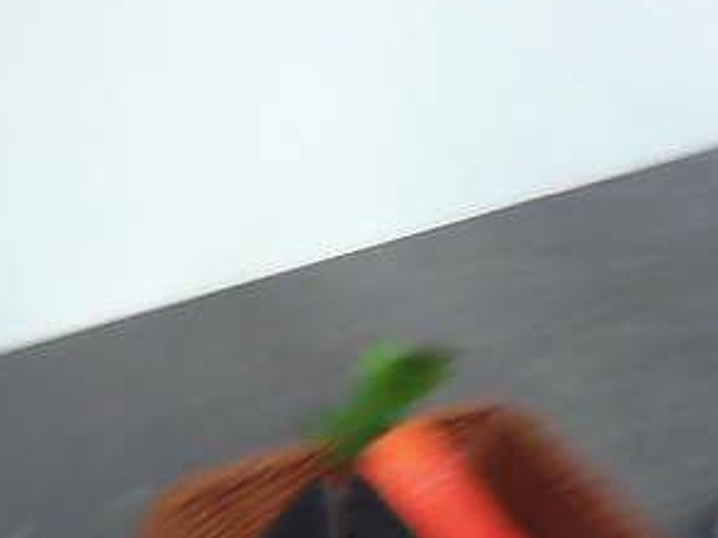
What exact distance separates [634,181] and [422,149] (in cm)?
20.5

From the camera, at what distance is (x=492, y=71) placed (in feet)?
2.779

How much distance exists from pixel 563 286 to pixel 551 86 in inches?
7.10

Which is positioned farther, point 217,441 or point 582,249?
point 582,249

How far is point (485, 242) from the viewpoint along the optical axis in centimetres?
86.4

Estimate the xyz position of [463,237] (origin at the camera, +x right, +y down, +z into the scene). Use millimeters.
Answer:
(83, -25, 872)

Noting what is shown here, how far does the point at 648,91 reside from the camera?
927mm

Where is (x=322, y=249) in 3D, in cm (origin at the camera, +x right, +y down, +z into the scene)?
(-2.8, -1.5, 85.1)

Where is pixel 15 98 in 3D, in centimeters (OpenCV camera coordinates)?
(-21.7, -10.8, 69.5)

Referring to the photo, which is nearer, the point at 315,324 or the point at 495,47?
the point at 315,324

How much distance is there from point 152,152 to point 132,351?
13.8cm

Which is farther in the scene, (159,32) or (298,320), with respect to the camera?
(298,320)

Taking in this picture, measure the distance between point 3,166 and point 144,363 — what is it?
0.159 meters

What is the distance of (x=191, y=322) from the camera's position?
2.576 feet

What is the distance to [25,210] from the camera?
0.731 metres

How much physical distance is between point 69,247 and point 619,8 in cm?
46.2

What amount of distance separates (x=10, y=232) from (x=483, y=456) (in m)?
0.363

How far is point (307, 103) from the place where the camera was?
2.586ft

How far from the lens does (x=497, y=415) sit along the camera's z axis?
0.550 m

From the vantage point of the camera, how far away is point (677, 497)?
1.923 feet

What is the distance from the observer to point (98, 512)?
0.609 m

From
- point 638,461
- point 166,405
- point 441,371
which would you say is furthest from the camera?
point 166,405

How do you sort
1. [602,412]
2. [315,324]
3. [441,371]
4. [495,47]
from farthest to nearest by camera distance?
[495,47] → [315,324] → [602,412] → [441,371]
